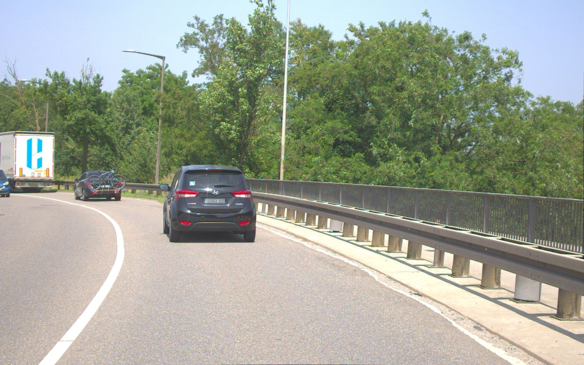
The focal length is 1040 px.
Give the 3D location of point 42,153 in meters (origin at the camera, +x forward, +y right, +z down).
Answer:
(66.83, -15.86, -1.64)

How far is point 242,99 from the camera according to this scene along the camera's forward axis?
50775 mm

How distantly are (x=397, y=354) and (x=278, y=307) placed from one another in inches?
112

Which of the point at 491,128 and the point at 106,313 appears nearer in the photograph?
the point at 106,313

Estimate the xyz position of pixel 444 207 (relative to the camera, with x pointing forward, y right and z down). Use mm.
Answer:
(24708, 3670, 682)

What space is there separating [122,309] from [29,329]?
5.31 feet

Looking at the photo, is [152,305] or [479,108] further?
[479,108]

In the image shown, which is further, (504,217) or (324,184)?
(324,184)

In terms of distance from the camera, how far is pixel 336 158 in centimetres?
4267

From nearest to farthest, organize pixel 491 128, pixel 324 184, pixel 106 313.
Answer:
pixel 106 313 < pixel 324 184 < pixel 491 128

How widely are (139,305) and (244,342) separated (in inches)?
113

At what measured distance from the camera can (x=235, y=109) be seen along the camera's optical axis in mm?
49720

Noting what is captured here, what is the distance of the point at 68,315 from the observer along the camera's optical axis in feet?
35.0

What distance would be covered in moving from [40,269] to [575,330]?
29.0ft

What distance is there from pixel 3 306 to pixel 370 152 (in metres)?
31.6

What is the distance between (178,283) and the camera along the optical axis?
13.8 meters

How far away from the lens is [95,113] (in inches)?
2621

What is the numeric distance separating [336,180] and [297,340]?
31959 mm

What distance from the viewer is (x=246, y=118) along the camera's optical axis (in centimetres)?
4996

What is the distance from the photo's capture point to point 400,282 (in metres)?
13.8

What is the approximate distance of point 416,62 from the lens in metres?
43.2

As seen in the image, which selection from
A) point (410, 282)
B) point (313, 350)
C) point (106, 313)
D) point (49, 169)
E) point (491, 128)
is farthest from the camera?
point (49, 169)

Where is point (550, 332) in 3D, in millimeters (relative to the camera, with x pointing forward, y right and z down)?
(9436, 2360, 1383)
